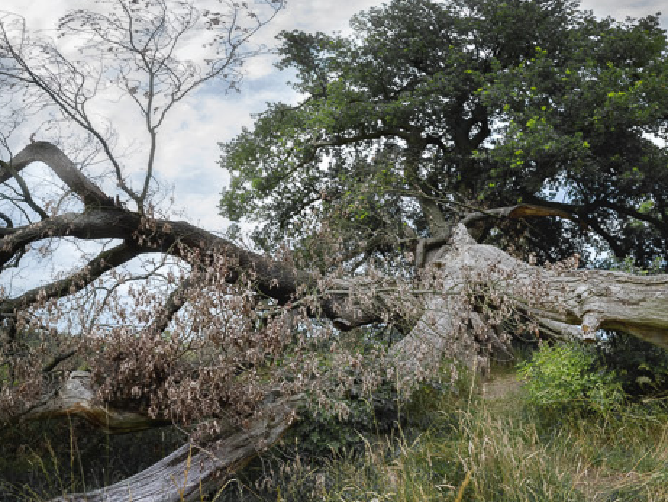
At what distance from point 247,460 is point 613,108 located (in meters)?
3.47

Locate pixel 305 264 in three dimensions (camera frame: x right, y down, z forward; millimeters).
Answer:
(-129, 76, 5538)

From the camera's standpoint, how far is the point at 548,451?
4.92 meters

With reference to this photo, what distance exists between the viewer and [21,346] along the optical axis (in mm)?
5132

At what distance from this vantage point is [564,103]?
645cm

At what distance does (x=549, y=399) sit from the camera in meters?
6.18

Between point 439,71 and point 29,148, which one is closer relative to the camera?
point 29,148

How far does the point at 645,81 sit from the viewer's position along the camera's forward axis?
6360mm

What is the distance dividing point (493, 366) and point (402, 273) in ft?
8.97

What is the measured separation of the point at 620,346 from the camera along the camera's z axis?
6.70 m

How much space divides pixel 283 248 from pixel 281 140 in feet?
7.43

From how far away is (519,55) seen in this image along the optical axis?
7270 millimetres

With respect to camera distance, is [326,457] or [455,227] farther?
[455,227]

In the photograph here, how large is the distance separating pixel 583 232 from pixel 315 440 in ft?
12.7

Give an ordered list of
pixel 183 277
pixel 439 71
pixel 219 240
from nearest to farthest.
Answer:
pixel 183 277
pixel 219 240
pixel 439 71

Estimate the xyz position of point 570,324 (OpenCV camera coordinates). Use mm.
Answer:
(1200, 375, 4808)

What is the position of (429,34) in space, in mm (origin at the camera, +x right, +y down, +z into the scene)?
(738, -1657, 7406)

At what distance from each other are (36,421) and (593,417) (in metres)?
3.24

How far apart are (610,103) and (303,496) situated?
134 inches

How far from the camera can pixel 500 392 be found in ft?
23.5

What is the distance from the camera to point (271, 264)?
610 centimetres

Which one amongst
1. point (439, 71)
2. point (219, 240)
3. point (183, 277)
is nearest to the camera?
point (183, 277)
